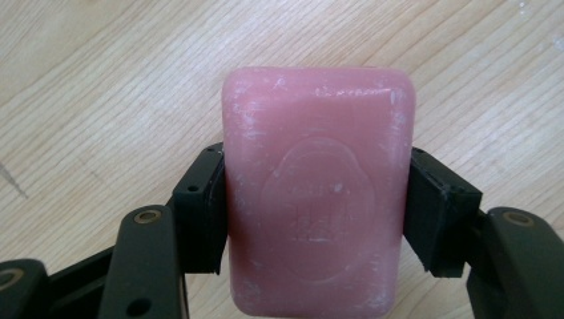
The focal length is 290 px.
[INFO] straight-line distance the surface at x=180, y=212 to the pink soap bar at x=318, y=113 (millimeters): 42
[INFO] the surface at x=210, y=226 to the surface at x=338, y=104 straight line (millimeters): 44
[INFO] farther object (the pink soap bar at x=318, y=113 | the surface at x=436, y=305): surface at x=436, y=305
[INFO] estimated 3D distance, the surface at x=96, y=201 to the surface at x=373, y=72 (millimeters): 141
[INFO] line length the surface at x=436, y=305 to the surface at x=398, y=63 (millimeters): 131
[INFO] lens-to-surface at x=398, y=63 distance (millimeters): 128
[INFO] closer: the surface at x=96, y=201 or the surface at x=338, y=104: surface at x=338, y=104
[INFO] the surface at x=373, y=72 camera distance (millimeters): 73
